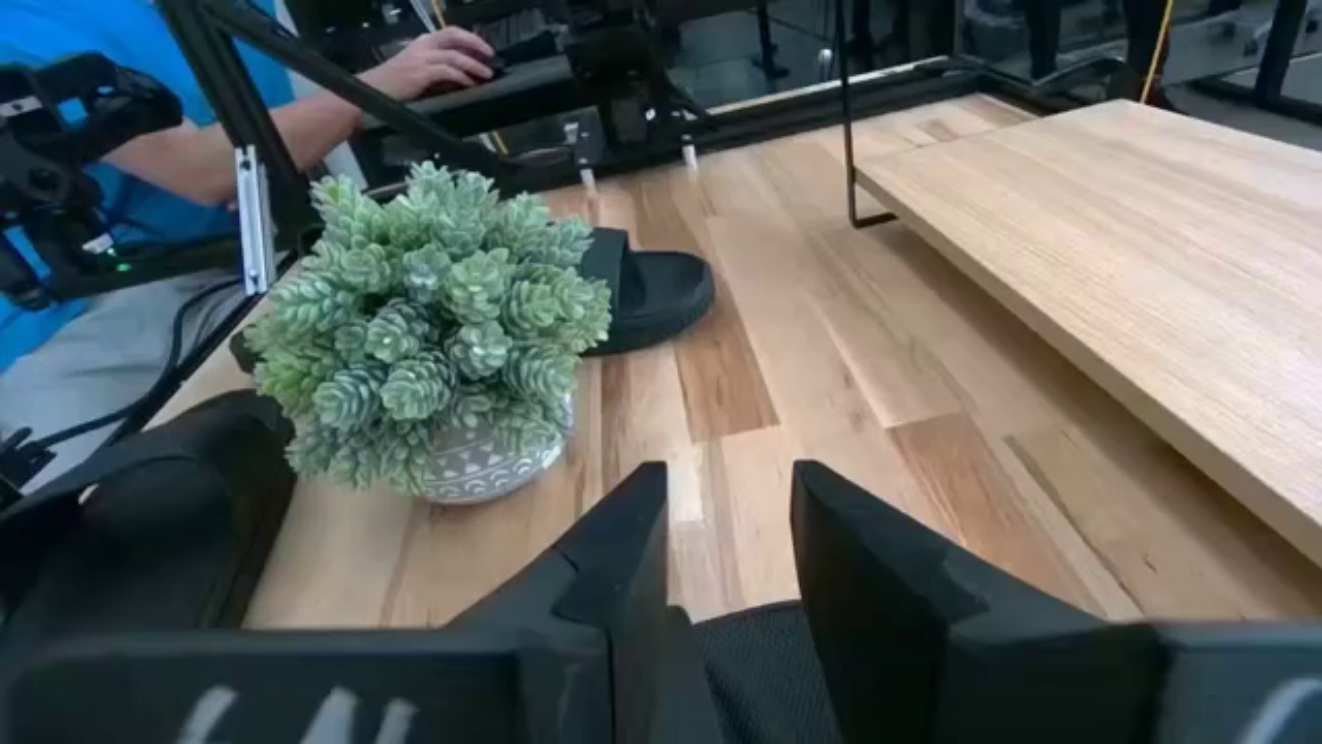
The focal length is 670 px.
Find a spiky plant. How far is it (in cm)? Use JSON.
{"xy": [428, 329], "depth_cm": 23.6}
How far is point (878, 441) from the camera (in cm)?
30.0
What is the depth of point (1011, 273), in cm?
30.7
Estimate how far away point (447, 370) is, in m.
0.232
